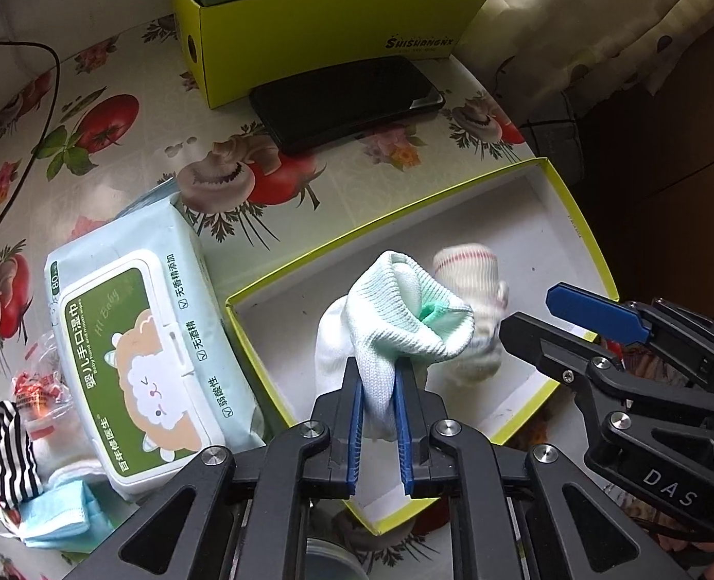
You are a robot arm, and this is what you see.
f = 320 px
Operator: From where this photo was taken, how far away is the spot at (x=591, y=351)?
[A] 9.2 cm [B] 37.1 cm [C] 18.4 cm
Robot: A
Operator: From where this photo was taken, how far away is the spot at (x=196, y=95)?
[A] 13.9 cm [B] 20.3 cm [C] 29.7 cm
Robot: B
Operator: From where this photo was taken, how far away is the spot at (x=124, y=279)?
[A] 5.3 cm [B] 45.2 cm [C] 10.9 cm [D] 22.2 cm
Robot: C
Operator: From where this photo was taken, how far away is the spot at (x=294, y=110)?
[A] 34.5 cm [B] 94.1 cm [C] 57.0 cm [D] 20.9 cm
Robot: D
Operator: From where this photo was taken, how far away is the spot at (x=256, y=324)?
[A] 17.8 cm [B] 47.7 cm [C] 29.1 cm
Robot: A
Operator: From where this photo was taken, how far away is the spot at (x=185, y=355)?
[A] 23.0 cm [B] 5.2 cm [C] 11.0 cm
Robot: C
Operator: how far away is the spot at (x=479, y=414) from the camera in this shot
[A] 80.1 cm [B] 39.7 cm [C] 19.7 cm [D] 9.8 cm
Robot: C
